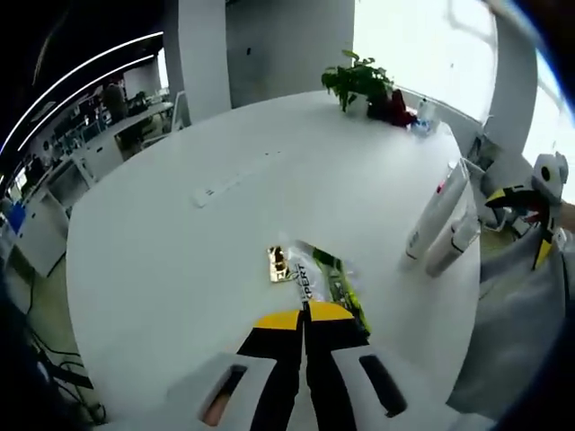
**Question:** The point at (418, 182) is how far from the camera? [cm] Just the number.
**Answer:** 44.1

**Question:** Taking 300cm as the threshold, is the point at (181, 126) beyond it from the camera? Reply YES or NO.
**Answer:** NO

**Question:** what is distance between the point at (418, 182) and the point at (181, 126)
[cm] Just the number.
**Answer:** 204.6

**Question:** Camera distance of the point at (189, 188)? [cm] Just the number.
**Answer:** 41.7

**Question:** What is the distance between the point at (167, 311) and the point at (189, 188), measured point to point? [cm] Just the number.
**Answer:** 29.9

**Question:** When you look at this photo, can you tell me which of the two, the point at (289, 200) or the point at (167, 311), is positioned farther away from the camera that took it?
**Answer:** point at (289, 200)

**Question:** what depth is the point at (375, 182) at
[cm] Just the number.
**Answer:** 42.9

